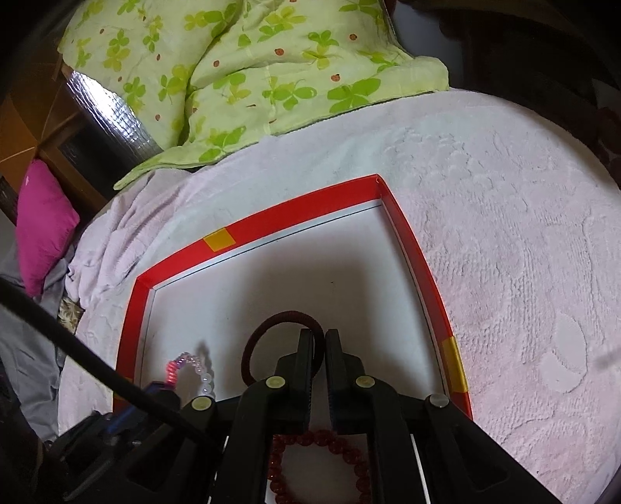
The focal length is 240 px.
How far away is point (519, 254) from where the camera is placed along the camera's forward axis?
11.8 centimetres

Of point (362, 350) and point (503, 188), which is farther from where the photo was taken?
point (503, 188)

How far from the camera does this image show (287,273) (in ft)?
0.551

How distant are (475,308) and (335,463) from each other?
11.7cm

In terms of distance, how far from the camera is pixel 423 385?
103mm

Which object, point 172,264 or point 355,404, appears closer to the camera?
point 355,404

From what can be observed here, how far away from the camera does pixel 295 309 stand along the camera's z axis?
0.151 m

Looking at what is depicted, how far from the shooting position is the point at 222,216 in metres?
0.262

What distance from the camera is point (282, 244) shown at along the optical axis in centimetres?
18.3

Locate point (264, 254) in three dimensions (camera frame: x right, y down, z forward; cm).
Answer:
(-3.9, -1.5, 18.4)

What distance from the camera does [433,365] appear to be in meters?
0.107

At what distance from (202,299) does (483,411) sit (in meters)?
0.218

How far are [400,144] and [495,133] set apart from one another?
4.94 inches

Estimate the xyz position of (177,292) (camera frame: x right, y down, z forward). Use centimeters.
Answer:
(-13.5, 1.8, 20.7)

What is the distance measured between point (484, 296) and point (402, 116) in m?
0.261

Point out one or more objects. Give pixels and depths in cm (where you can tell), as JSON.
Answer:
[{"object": "dark maroon hair tie", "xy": [270, 323]}, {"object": "pink pillow", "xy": [43, 225]}, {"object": "dark red bead bracelet", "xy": [342, 446]}, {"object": "red-rimmed white tray", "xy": [291, 209], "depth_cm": 17.1}]

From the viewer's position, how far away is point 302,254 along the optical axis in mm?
171
